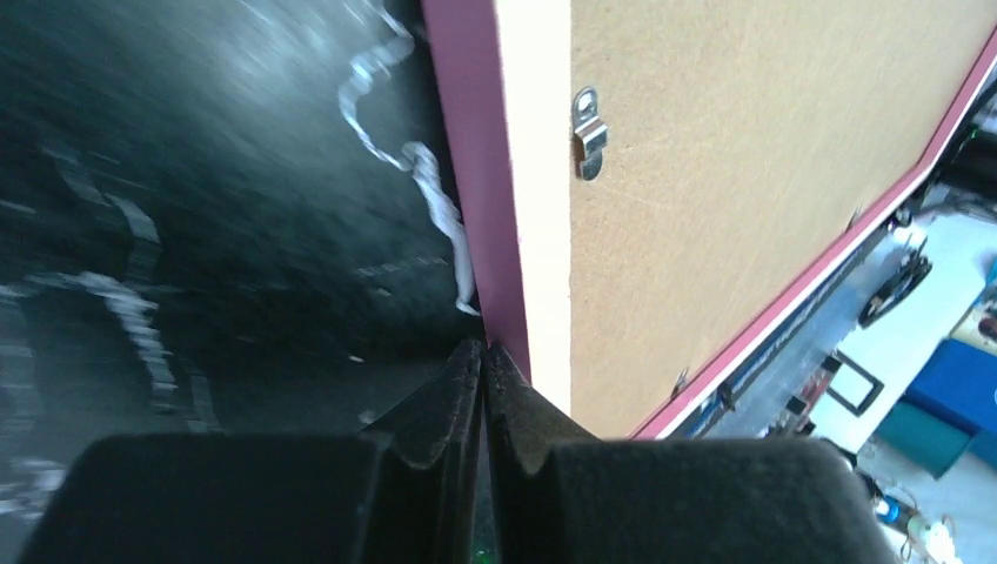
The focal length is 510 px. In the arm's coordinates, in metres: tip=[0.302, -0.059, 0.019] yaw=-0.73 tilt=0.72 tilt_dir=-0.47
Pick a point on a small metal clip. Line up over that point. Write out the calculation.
Small metal clip: at (590, 128)
Where the gripper would land: (478, 345)
Error right in the image ≈ 0.032 m
Error up in the image ≈ 0.060 m
Image right, in the arm's axes = (cos(yaw), sin(yaw)) = (cos(-0.73), sin(-0.73)) = (0.745, -0.667)
Image up, in the arm's axes = (-sin(yaw), cos(yaw)) = (0.667, 0.745)
Move = error right · image right + error up · image up = 0.032 · (0.745, -0.667) + 0.060 · (0.667, 0.745) = (0.064, 0.023) m
New position = tip + move = (0.302, -0.059) + (0.064, 0.023) = (0.366, -0.036) m
Length of the move = √(0.064² + 0.023²) = 0.068 m
Already lined up (within 0.02 m)? 0.068 ≥ 0.02, so no
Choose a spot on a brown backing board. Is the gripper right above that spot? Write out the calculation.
Brown backing board: at (774, 100)
Where the gripper would land: (478, 345)
Error right in the image ≈ 0.138 m
Error up in the image ≈ 0.043 m
Image right, in the arm's axes = (cos(yaw), sin(yaw)) = (cos(-0.73), sin(-0.73)) = (0.745, -0.667)
Image up, in the arm's axes = (-sin(yaw), cos(yaw)) = (0.667, 0.745)
Move = error right · image right + error up · image up = 0.138 · (0.745, -0.667) + 0.043 · (0.667, 0.745) = (0.131, -0.060) m
New position = tip + move = (0.302, -0.059) + (0.131, -0.060) = (0.433, -0.119) m
Length of the move = √(0.131² + (-0.060)²) = 0.144 m
Lined up (within 0.02 m)? 0.144 ≥ 0.02, so no
